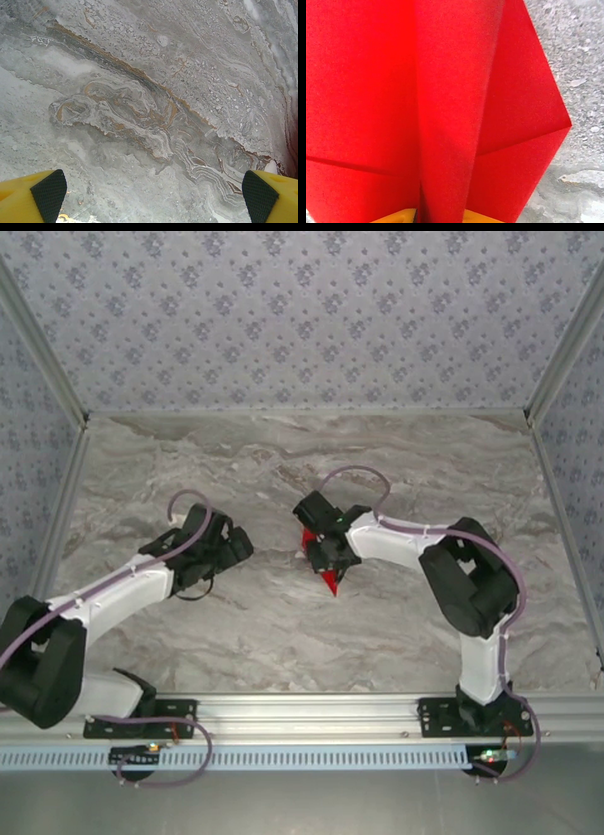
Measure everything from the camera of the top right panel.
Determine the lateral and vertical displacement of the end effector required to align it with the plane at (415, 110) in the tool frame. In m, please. left by 0.006, up by 0.042
